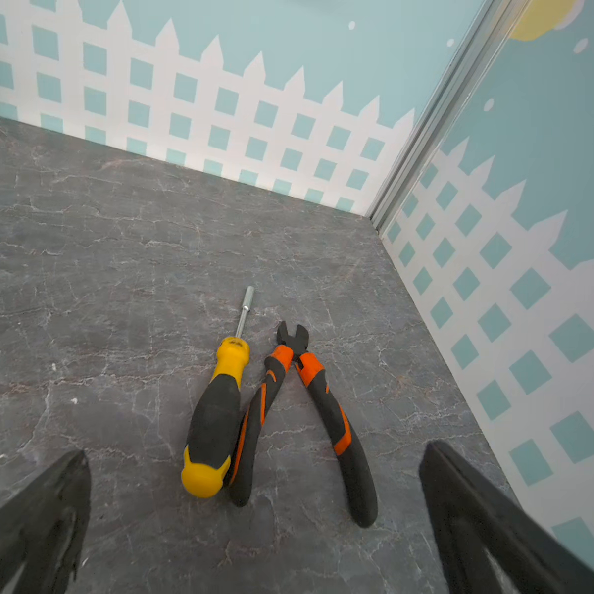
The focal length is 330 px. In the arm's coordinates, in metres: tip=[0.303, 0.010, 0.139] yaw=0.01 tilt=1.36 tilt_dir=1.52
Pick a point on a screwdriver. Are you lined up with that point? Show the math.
Screwdriver: pixel (217, 411)
Spot straight below the gripper: (183, 591)
Gap right in the image ≈ 0.004 m
Gap up in the image ≈ 0.078 m
Image right, in the arm's axes = (cos(yaw), sin(yaw)) = (cos(0.01), sin(0.01)) = (1.000, 0.010)
Image up, in the arm's axes = (-sin(yaw), cos(yaw)) = (-0.010, 1.000)
Move = gap right · image right + gap up · image up = 0.004 · (1.000, 0.010) + 0.078 · (-0.010, 1.000) = (0.003, 0.078) m
Target = tip + move = (0.303, 0.010) + (0.003, 0.078) = (0.306, 0.088) m
Length of the move = √(0.003² + 0.078²) = 0.078 m
Lined up (within 0.02 m)? 0.078 ≥ 0.02, so no
